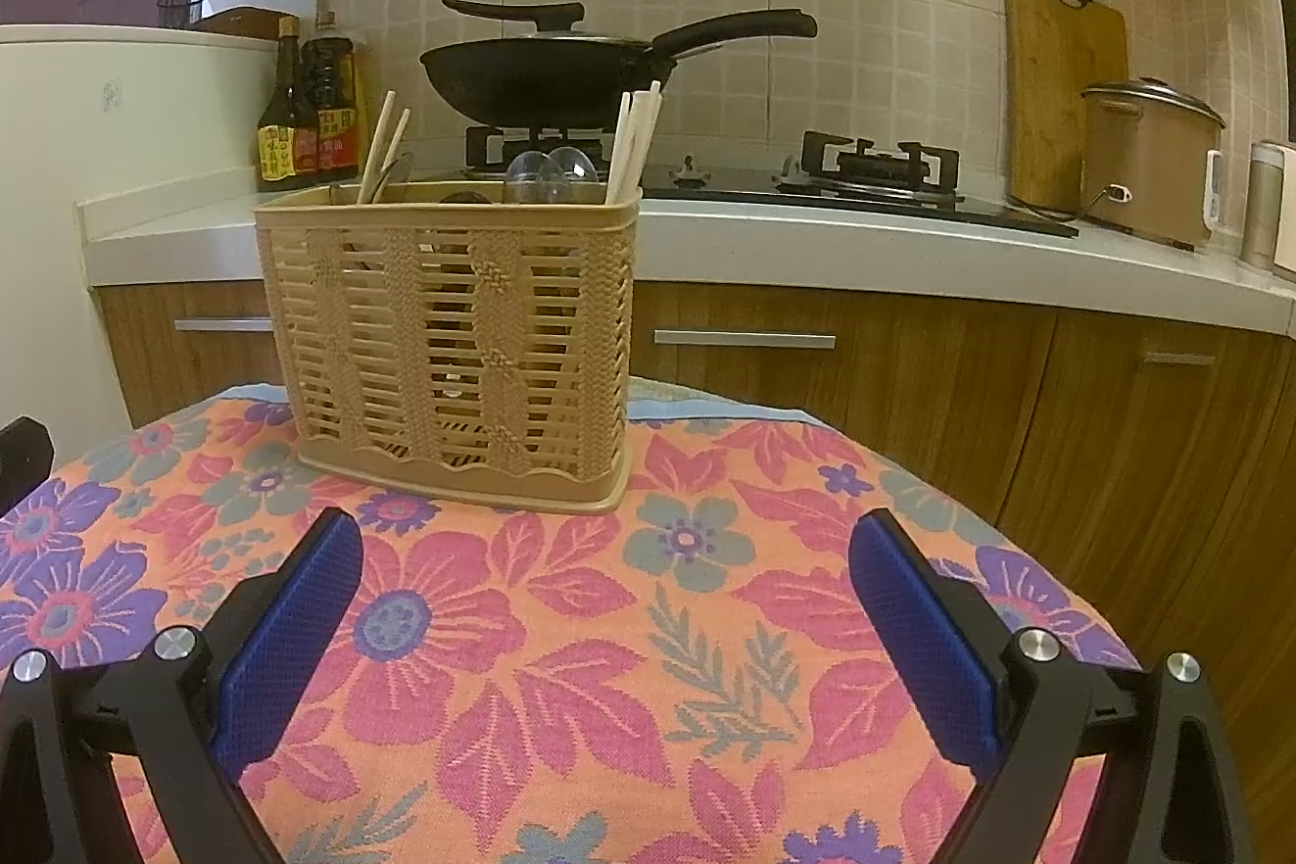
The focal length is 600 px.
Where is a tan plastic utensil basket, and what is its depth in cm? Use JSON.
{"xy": [453, 347], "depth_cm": 26.3}
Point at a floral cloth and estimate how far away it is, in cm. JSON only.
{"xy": [638, 744], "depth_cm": 16.7}
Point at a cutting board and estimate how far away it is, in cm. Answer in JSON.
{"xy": [1062, 37], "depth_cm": 78.9}
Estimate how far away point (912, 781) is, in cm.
14.2
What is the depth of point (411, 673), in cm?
19.0
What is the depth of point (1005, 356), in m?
0.46
